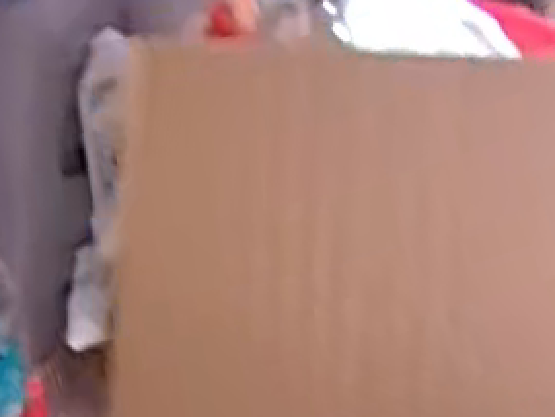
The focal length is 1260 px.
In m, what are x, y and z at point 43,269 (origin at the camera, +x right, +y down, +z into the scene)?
(-0.260, 0.069, 1.391)

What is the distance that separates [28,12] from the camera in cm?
123.3

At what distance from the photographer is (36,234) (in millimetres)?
1393

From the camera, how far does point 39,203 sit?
54.40 inches

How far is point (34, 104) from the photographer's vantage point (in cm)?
131.5

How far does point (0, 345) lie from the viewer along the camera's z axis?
1.198 meters

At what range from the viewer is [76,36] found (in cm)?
129.1

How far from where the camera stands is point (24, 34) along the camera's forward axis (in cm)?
124.9

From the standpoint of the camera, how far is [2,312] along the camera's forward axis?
48.44 inches

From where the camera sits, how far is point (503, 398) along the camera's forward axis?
0.656 m

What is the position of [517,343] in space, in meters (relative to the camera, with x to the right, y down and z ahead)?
(0.116, 0.066, 0.646)
